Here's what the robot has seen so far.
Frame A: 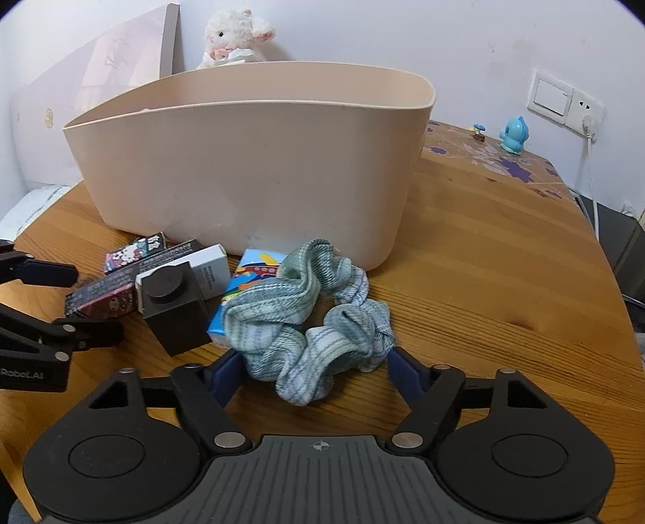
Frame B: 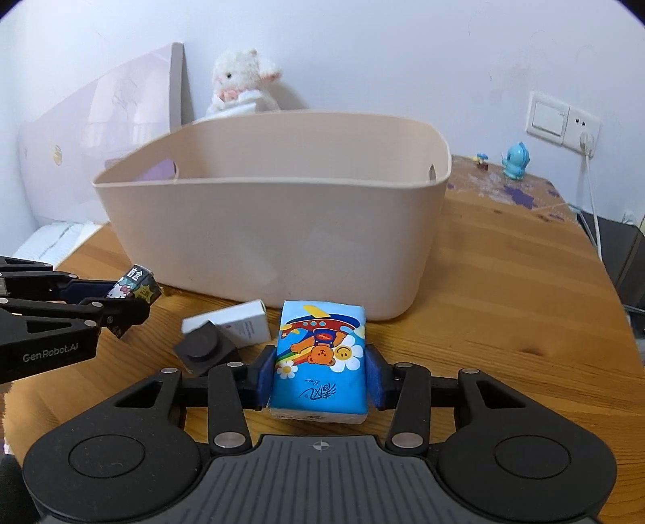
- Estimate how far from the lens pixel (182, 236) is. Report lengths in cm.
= 19.7
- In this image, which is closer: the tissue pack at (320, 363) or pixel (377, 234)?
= tissue pack at (320, 363)
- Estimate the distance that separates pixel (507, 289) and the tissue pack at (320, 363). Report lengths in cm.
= 22.0
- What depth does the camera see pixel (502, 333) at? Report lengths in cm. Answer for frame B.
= 21.6
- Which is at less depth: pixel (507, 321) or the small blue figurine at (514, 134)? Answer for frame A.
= pixel (507, 321)
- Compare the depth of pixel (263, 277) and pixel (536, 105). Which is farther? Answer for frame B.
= pixel (536, 105)
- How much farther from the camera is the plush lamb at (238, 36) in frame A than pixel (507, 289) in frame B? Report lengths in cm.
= 15.1
